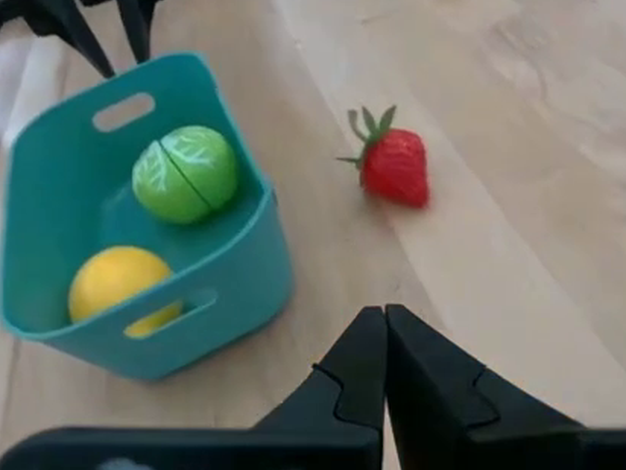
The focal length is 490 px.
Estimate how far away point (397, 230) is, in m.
0.222
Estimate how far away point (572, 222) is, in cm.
20.1
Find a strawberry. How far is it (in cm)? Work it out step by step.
Pixel: (389, 163)
Edges: (381, 118), (385, 197)
Span in pixels = √((385 − 381)² + (197 − 118)²) = 79 px
True span ≈ 3.7 cm
Depth = focal length × true span / span in pixels = 490 × 3.7 / 79 = 22.9 cm
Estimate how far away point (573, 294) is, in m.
0.182
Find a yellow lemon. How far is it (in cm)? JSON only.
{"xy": [123, 269], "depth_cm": 19.1}
